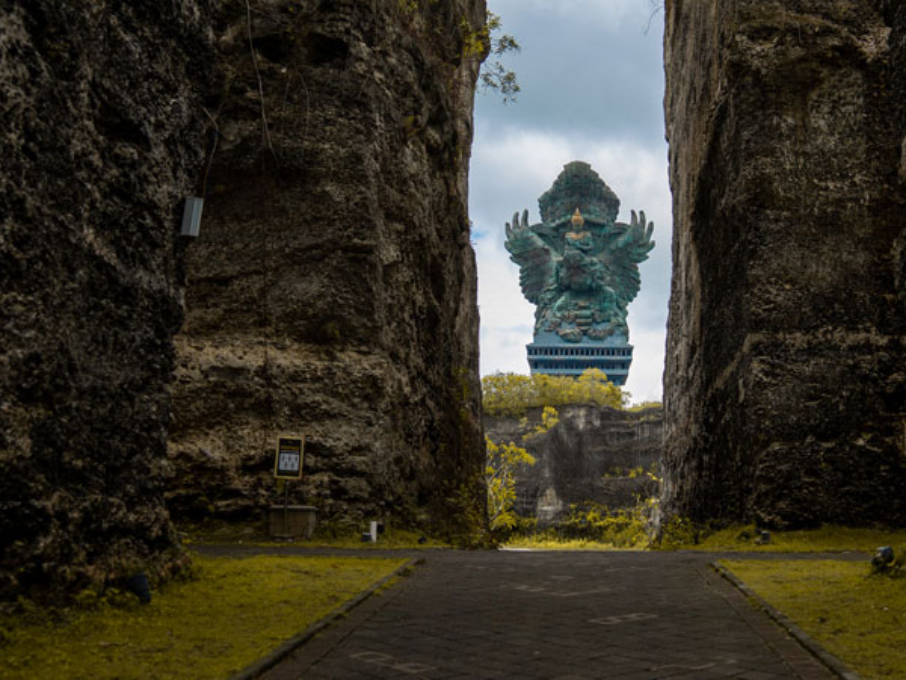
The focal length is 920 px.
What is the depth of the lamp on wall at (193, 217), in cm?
767.2
